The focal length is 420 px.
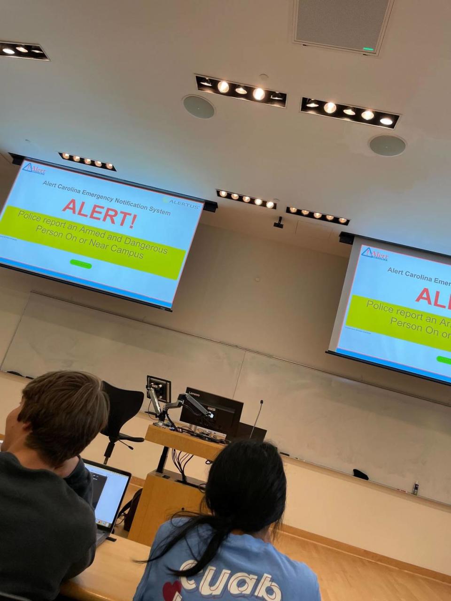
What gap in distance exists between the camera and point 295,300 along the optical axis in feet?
18.3

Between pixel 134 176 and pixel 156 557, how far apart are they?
4661mm

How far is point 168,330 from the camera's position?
18.1 ft

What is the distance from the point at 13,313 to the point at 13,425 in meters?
5.20

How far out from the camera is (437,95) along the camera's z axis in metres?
2.81

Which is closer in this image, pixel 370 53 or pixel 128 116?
pixel 370 53

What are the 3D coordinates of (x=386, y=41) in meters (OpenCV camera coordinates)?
(0.96, -1.54, 2.50)

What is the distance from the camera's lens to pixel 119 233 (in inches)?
197

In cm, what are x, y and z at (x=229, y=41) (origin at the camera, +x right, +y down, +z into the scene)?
(2, -176, 286)

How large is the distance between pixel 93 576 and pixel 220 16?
298 cm

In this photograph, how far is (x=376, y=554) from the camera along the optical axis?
478 centimetres

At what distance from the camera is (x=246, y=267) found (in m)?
5.73

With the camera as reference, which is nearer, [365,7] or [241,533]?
[241,533]

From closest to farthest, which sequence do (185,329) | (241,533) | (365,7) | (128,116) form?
1. (241,533)
2. (365,7)
3. (128,116)
4. (185,329)

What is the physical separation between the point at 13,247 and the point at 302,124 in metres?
3.66

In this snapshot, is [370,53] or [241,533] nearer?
[241,533]

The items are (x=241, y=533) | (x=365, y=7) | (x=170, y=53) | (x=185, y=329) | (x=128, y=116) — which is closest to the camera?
(x=241, y=533)

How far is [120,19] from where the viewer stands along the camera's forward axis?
289cm

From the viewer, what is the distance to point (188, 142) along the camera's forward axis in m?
4.10

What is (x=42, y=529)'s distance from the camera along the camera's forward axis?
948mm

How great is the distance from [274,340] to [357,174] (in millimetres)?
2399

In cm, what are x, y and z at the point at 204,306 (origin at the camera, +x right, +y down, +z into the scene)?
(-28, 8, 564)

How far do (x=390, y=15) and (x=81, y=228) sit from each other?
12.7 feet
